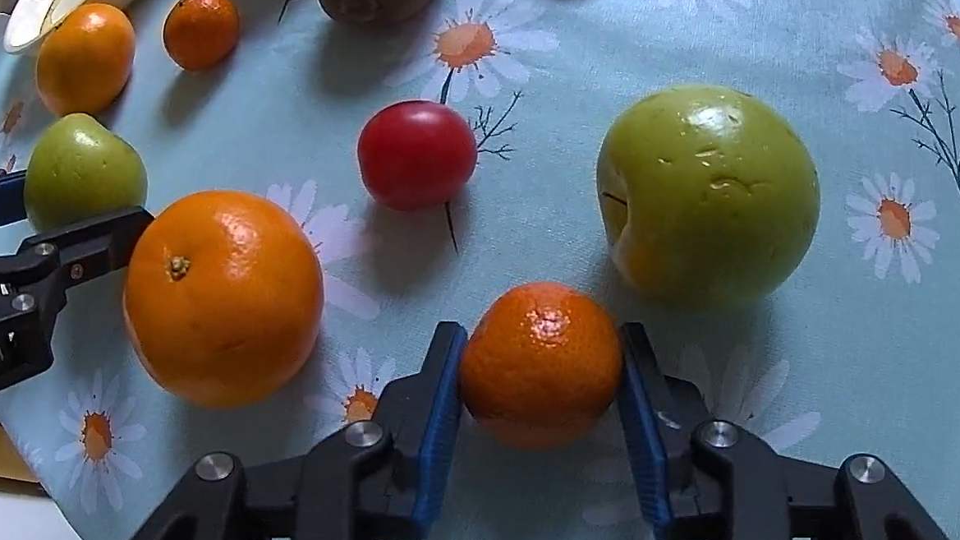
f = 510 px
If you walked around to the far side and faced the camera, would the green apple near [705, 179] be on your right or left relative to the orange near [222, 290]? left
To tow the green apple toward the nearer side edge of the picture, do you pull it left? no
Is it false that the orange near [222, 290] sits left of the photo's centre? no
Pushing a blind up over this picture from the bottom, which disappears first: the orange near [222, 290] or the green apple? the orange
